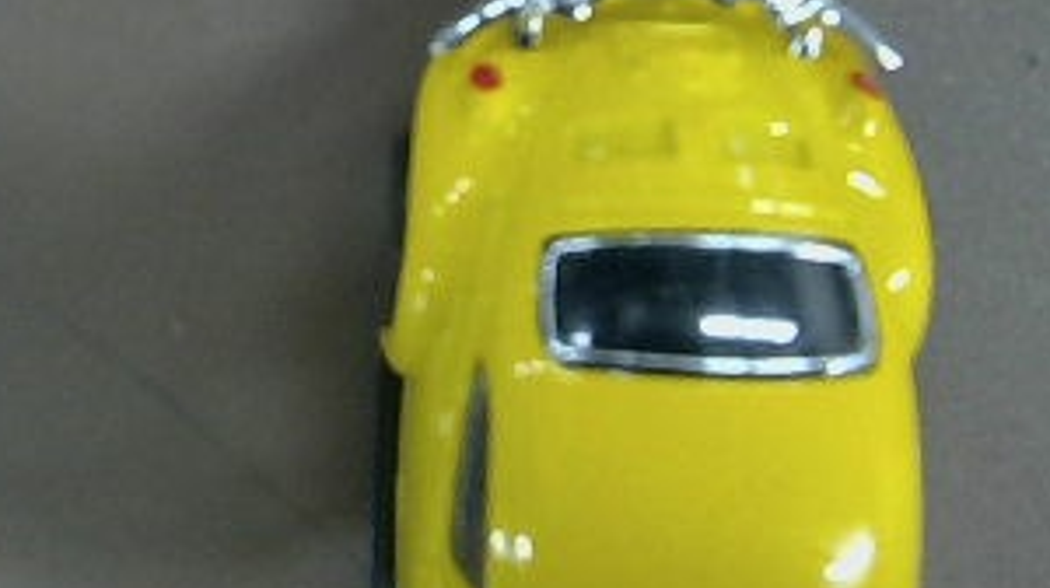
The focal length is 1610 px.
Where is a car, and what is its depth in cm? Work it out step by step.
Location: (670, 533)
Opposite edges: (394, 435), (922, 467)
Span in the image = √((922 − 394)² + (467 − 435)²) = 529 px
True span ≈ 4.3 cm
Distance = focal length × true span ÷ span in the image = 1610 × 4.3 ÷ 529 = 13.1 cm
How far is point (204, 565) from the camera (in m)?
0.167
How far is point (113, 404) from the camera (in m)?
0.163
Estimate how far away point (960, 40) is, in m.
0.154
